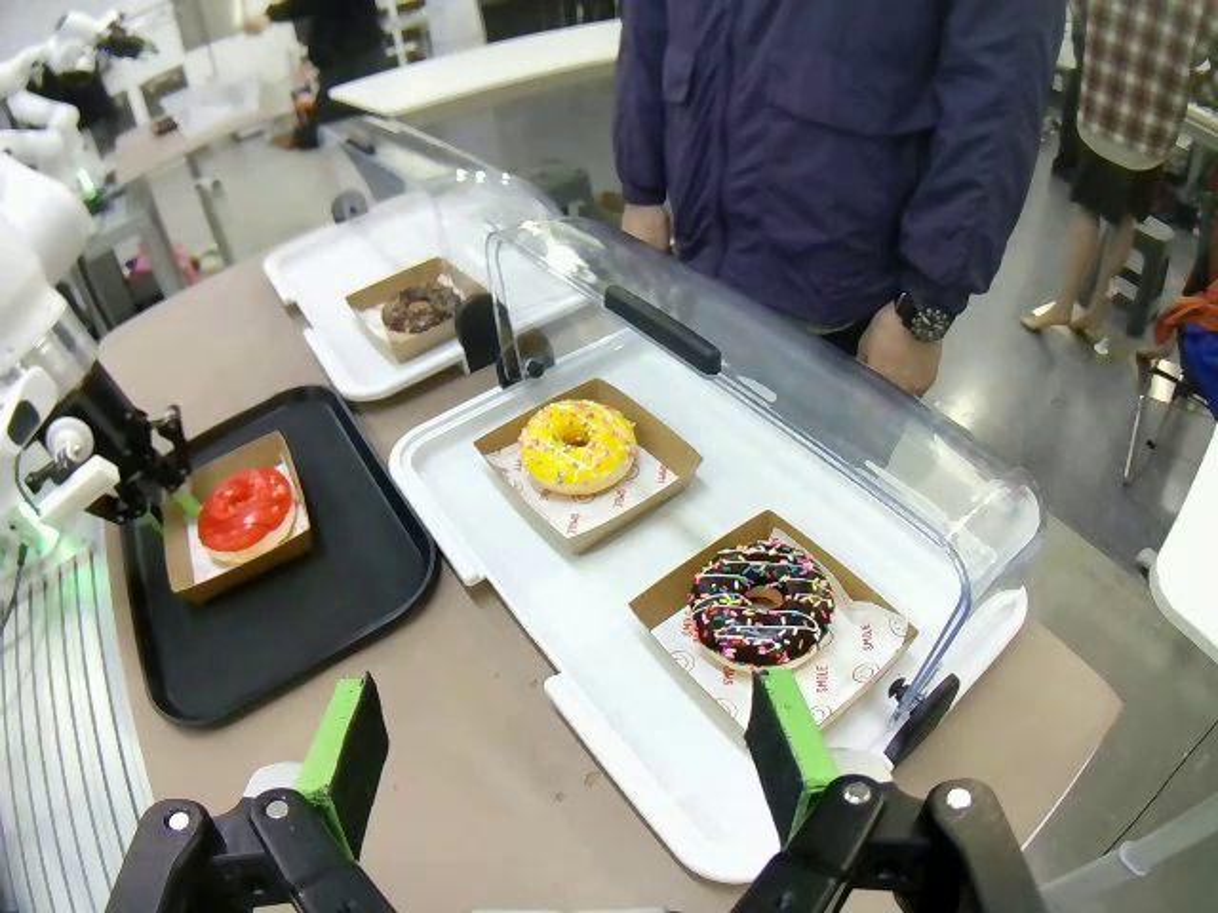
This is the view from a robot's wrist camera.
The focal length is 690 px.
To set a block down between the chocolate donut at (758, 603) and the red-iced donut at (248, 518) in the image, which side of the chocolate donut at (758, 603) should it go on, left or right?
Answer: left
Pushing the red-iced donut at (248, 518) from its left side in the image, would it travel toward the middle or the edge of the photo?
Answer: the middle
